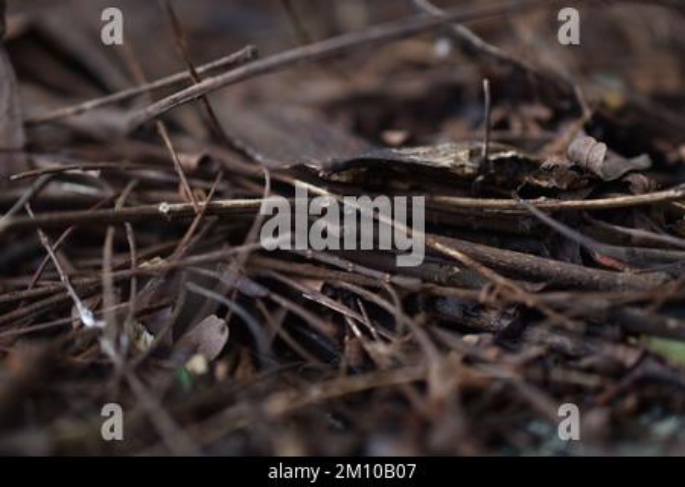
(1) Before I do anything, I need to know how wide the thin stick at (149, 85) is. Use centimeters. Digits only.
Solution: 0.4
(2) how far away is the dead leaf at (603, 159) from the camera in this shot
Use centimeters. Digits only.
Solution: 40.8
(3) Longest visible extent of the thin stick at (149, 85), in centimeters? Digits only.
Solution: 9.3
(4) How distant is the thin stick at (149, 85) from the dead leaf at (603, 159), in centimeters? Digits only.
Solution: 18.3
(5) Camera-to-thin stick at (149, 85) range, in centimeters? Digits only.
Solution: 45.3
